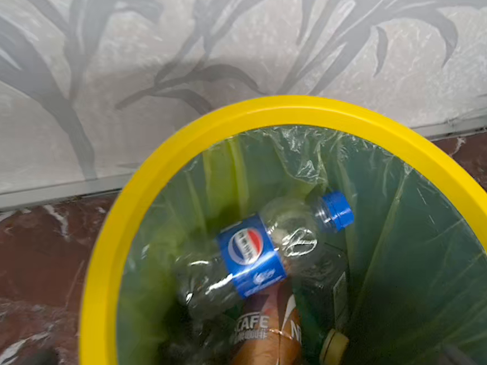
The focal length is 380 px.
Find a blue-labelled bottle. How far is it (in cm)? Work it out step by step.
Position in the image: (271, 246)
Edges: (178, 284), (352, 212)
Span in pixels = √((352 - 178)² + (284 - 212)²) = 188 px
True span ≈ 15.6 cm
Distance from the camera = focal length × true span / span in pixels = 380 × 15.6 / 188 = 31.5 cm
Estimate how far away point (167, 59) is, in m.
0.450
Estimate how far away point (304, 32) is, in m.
0.475
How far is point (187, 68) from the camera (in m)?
0.469
